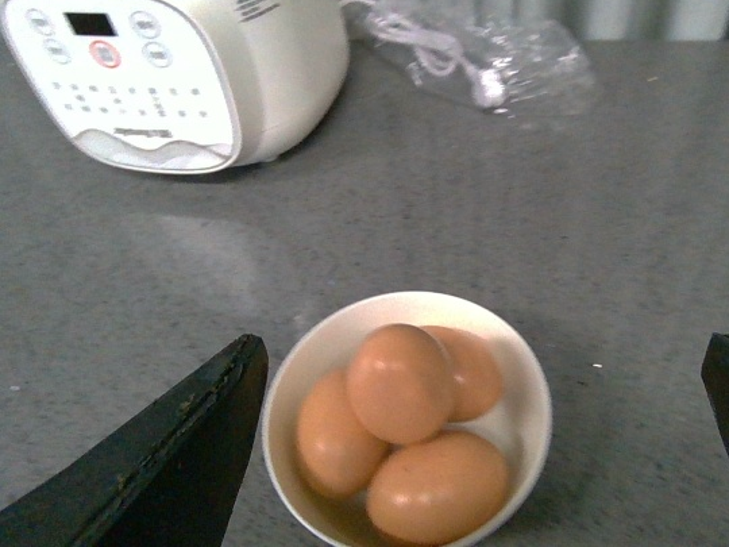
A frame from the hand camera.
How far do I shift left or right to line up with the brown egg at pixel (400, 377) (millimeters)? Left by 20 millimeters
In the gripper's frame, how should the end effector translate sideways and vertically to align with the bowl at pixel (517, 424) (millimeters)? Right by 29 millimeters and down by 122 millimeters
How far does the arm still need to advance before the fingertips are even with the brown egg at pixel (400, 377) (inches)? Approximately 2.6 inches
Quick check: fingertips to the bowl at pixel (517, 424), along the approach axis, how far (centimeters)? Approximately 8.5 centimeters
